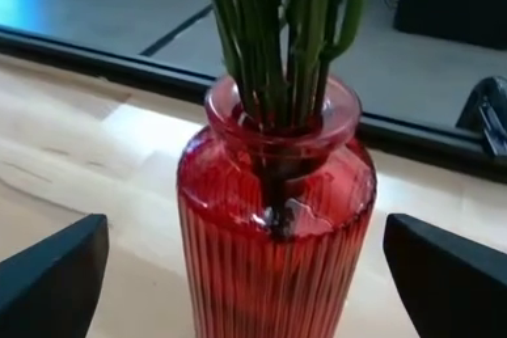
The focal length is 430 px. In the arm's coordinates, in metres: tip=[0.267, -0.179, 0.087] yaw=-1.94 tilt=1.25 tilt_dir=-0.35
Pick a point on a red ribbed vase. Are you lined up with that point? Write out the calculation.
Red ribbed vase: pixel (274, 258)
Where the gripper would land if it went straight down: (257, 235)
Error right in the picture: about 0.003 m
Error up in the picture: about -0.012 m
Picture right, in the arm's axes = (cos(yaw), sin(yaw)) = (cos(-1.94), sin(-1.94)) = (-0.361, -0.933)
Picture up, in the arm's axes = (-sin(yaw), cos(yaw)) = (0.933, -0.361)
Move = error right * picture right + error up * picture up = 0.003 * (-0.361, -0.933) + (-0.012) * (0.933, -0.361) = (-0.012, 0.002) m
New position = tip + move = (0.267, -0.179) + (-0.012, 0.002) = (0.255, -0.177) m
Length of the move = sqrt((-0.012)^2 + 0.002^2) = 0.012 m
Lined up (within 0.02 m)? 0.012 < 0.02, so yes
